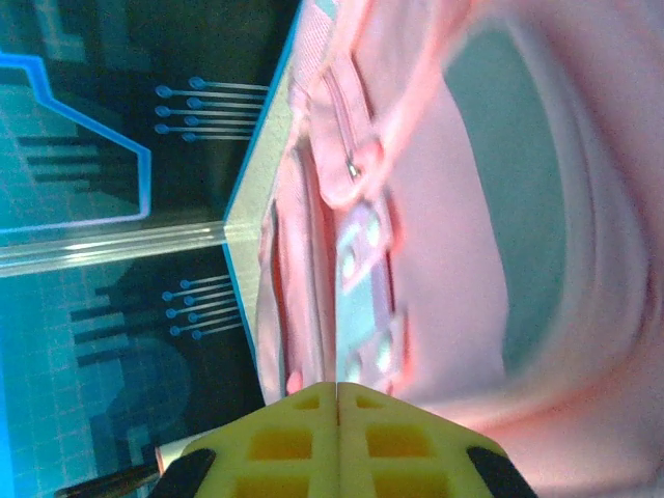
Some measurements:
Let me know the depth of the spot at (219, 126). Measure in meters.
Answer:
0.597 m.
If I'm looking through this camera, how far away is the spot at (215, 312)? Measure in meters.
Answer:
0.845 m.
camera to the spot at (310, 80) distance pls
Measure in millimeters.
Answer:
311 mm.
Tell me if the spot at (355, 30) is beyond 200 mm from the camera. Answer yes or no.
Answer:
Yes.
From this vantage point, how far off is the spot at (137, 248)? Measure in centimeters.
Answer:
82.5 cm.
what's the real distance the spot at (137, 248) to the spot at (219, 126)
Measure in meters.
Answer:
0.371 m.
